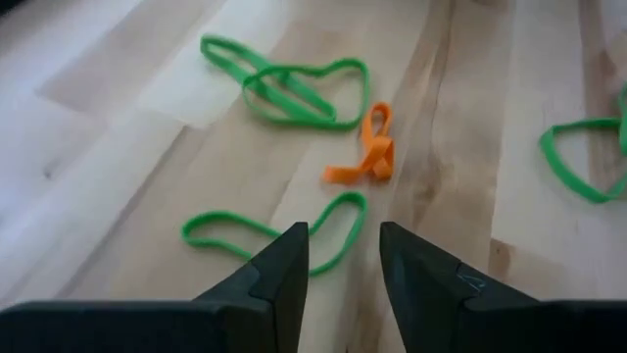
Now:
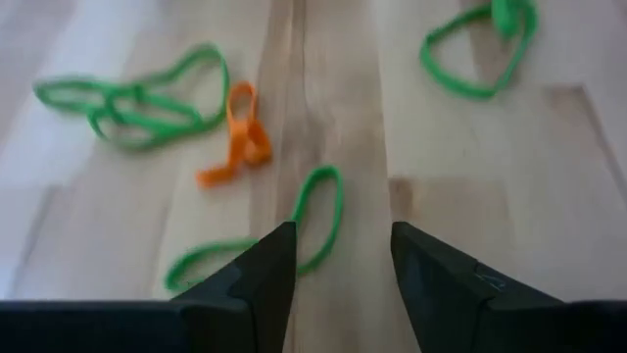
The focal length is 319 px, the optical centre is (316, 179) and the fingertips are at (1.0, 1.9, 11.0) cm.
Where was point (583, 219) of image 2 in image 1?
out of view
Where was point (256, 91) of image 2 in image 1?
[388, 115]
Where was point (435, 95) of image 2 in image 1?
[548, 182]
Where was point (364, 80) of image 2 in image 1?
[486, 144]
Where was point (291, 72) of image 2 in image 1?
[422, 111]
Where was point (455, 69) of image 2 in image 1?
[571, 165]
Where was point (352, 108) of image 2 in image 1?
[470, 163]
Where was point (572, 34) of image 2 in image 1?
out of view
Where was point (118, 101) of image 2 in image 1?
[266, 76]
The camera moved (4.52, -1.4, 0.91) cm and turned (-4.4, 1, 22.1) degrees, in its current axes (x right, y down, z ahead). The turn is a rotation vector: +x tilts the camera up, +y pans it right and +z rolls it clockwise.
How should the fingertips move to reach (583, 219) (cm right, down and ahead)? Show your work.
Same point in image 1: out of view, so can't triangulate
Depth by eye ≈ 11.4 cm
Right of the camera ≈ 9.7 cm
Down from the camera ≈ 1.4 cm
Offset = (right, down, depth) − fingertips = (9.7, 1.4, 11.4) − (1.0, 1.9, 11.0) = (8.7, -0.5, 0.4) cm
Between the fingers? no
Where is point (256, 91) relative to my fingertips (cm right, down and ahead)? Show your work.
Same point in image 1: (388, 115)
Lens distortion: small
Without the rotation = (388, 115) rotated by (4.4, -1, -22.1) degrees = (349, 68)
Disparity in x = 349 − 256 = 93 px
Pixels from centre = 349 − 316 = 33 px
Depth = (focal length × move right − pixels from centre × move ahead) / disparity = (319 × 4.52 − 33 × 0.91) / 93 = (1441.88 − 30.03) / 93 = 1411.85 / 93 = 15.2 cm
Right of the camera = (x − centre x) × depth / focal length = (256 − 316) × 15.2 / 319 = -2.9 cm
Down from the camera = (y − centre y) × depth / focal length = (91 − 179) × 15.2 / 319 = -4.2 cm
Offset = (right, down, depth) − fingertips = (-2.9, -4.2, 15.2) − (1.0, 1.9, 11.0) = (-3.9, -6.1, 4.2) cm
Between the fingers? no
